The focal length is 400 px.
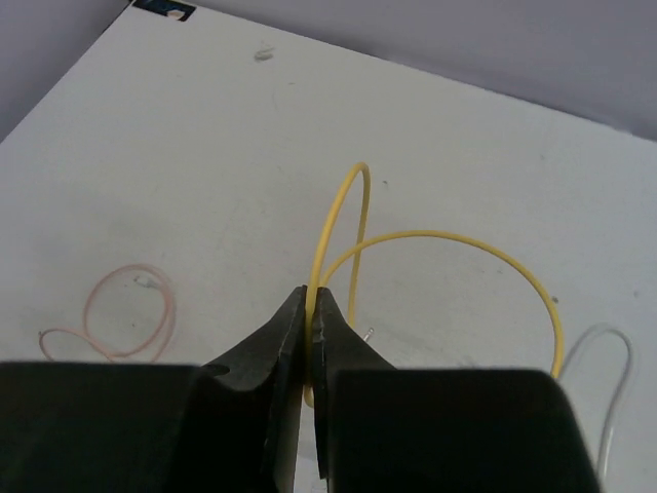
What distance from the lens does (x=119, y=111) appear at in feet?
1.789

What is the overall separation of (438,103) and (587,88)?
157mm

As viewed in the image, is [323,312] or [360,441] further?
[323,312]

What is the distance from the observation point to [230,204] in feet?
1.521

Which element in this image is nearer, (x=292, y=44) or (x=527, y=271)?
(x=527, y=271)

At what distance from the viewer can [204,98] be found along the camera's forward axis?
1.753ft

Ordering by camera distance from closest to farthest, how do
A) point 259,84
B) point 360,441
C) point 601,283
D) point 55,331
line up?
point 360,441 < point 601,283 < point 55,331 < point 259,84

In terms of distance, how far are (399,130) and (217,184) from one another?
225 millimetres

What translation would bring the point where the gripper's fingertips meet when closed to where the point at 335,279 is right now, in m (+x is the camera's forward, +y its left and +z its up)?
(0.264, -0.013, -0.011)

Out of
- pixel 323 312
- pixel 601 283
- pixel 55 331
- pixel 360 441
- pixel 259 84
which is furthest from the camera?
pixel 259 84

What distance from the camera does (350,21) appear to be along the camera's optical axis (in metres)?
0.506

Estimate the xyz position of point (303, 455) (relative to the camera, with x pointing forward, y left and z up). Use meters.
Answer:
(0.063, 0.004, -0.032)

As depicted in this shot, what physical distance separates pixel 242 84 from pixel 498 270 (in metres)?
0.397

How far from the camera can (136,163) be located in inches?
19.90

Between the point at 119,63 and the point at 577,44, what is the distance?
0.590 m

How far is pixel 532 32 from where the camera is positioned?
0.406 meters

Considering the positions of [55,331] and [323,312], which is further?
[55,331]

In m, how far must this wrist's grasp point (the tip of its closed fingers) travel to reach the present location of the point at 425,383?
0.117

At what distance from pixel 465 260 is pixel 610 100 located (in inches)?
9.51

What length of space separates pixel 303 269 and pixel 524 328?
0.220 m

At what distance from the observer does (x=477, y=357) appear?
1.203 feet

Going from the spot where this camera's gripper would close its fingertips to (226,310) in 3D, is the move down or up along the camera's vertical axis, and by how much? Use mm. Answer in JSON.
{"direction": "down", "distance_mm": 43}

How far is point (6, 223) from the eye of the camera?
0.493m

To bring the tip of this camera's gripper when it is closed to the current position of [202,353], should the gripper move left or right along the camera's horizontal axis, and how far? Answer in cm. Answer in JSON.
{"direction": "left", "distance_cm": 11.9}

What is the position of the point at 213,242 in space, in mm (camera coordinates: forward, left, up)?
(447, 129, 11)

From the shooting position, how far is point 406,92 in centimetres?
49.4

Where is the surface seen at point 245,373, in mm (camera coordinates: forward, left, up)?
(74, 15, -22)
